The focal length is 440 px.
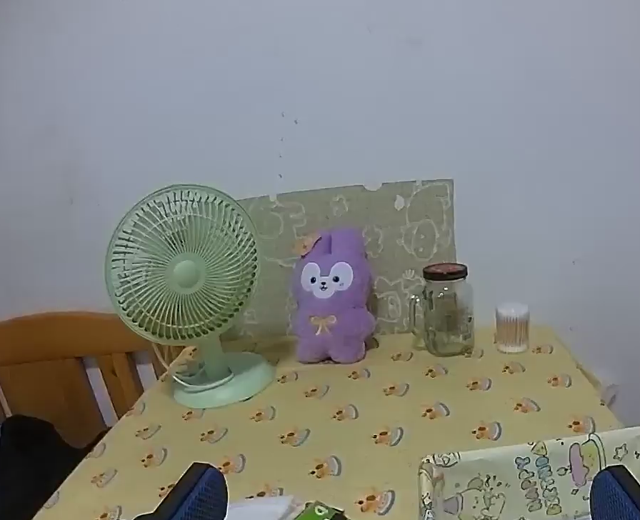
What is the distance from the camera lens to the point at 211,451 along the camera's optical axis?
19.86 inches

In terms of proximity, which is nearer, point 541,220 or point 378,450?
point 378,450

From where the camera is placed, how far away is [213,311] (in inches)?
23.16

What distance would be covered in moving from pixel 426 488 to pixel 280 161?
64.3 cm

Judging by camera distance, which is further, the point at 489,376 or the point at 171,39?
the point at 171,39

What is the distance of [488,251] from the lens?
0.750m

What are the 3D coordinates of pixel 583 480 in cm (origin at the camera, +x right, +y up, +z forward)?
(19.9, -16.5, 26.1)

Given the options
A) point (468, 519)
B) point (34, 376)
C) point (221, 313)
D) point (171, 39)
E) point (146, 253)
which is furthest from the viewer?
point (34, 376)

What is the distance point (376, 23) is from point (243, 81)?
0.847ft

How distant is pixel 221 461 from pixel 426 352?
15.15 inches

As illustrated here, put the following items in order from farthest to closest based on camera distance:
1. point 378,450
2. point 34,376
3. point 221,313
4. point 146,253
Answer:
point 34,376 > point 221,313 > point 146,253 > point 378,450

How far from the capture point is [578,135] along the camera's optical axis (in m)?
0.680

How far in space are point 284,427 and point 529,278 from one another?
1.685ft

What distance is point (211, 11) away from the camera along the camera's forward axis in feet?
2.470

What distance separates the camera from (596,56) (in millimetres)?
642

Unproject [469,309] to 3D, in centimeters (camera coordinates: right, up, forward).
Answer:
(23.7, -7.6, 67.0)

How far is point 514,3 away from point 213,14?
0.554 metres

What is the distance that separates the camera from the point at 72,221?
0.882 meters

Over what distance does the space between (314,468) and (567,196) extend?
2.066ft

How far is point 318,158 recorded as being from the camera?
77.5 cm

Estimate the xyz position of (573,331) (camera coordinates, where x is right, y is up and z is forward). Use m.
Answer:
(0.489, -0.127, 0.744)

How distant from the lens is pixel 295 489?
41.1cm
